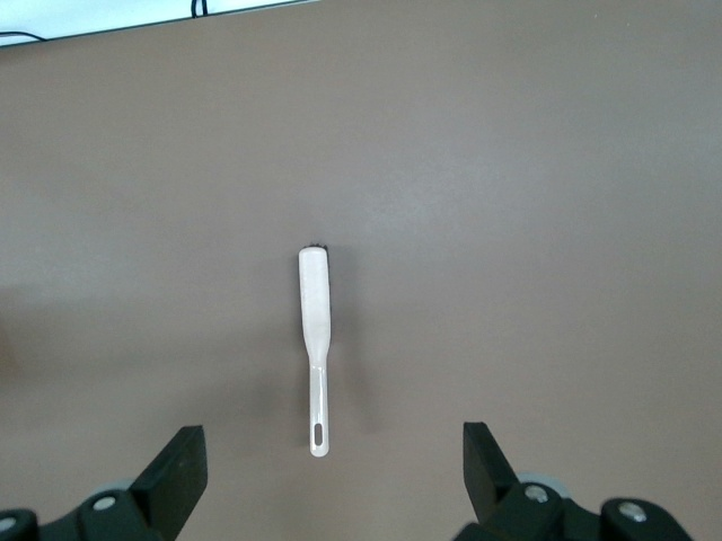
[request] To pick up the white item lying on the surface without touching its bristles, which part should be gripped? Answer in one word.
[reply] Handle
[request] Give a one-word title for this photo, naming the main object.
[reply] Brush
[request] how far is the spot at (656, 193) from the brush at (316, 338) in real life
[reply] 52.9 cm
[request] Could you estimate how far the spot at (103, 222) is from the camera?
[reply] 62.9 cm
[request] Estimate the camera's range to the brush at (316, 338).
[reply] 57.8 cm
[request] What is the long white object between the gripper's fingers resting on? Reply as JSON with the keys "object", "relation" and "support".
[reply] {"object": "white brush", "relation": "on", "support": "plain grey-beige surface"}
